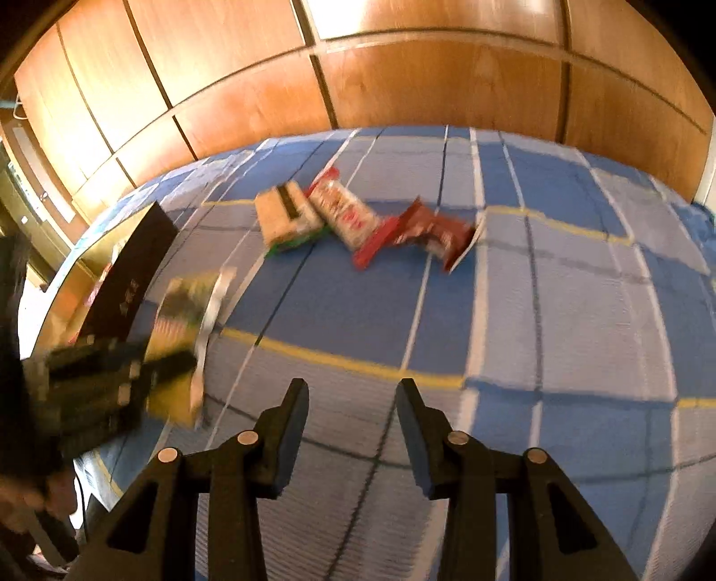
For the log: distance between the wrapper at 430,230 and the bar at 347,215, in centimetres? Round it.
That's roughly 7 centimetres.

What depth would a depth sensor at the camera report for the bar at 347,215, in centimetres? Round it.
Maybe 20 centimetres.

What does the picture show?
A gripper's black fingers point at three wrapped snacks on a blue and grey checked cloth, while another gripper on the left holds a yellowish packet near an open box.

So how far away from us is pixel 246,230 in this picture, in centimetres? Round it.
Depth: 25 centimetres.

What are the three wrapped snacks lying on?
A checked cloth

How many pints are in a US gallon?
8 pints

